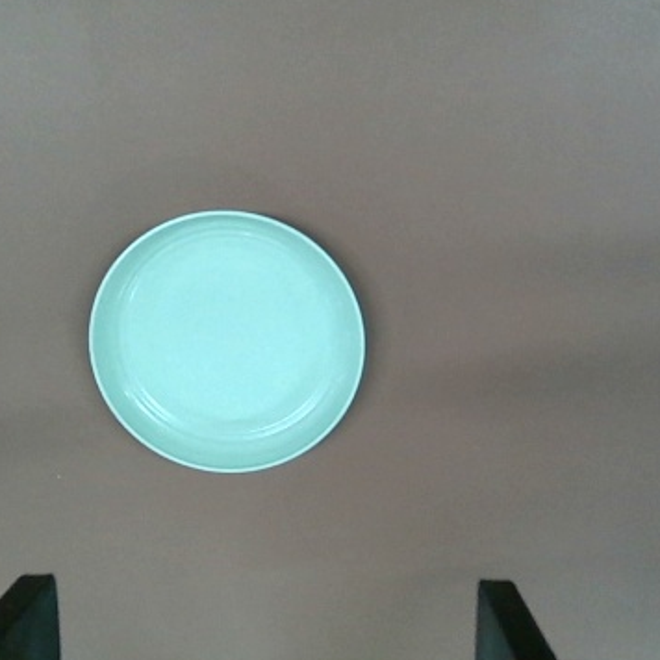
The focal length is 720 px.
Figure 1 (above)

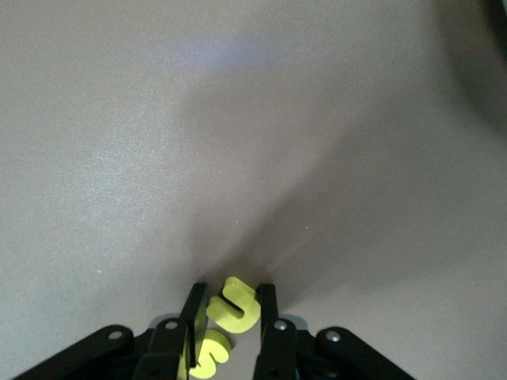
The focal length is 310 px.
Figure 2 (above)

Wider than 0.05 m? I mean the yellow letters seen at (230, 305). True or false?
false
